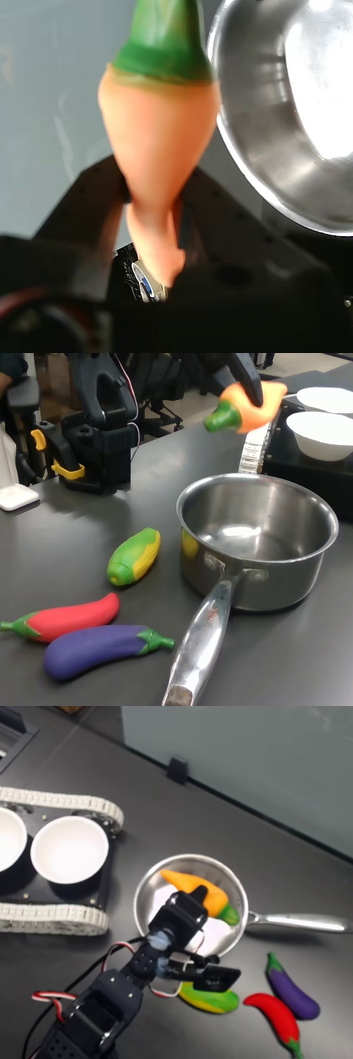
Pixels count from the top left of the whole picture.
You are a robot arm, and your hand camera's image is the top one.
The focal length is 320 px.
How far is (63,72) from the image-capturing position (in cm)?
42.9

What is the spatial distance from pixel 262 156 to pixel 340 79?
0.117 meters

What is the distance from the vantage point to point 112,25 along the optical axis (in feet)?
1.419

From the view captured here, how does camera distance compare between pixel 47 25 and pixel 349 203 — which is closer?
pixel 349 203

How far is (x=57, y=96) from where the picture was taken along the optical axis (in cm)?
44.0

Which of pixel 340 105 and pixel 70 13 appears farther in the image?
pixel 70 13

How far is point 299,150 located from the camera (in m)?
0.319

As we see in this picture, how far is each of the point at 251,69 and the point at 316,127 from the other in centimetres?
9.3

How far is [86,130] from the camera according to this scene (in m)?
0.484

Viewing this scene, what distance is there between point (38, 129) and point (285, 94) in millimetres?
353

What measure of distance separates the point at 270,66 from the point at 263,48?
0.022 m

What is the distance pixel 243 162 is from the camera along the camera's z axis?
30.7 cm

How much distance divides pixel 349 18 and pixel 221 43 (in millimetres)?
133

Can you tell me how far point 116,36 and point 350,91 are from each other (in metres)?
0.345

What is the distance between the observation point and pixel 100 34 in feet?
1.415

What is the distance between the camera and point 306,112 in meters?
0.312

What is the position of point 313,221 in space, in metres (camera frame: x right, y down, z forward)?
(0.122, 0.040, 0.259)

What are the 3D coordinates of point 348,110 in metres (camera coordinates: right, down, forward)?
(0.174, -0.067, 0.276)

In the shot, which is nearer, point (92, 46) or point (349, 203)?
point (349, 203)

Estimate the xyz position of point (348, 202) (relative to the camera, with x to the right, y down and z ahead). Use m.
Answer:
(0.160, 0.024, 0.258)

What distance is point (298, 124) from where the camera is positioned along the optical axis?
32.0cm
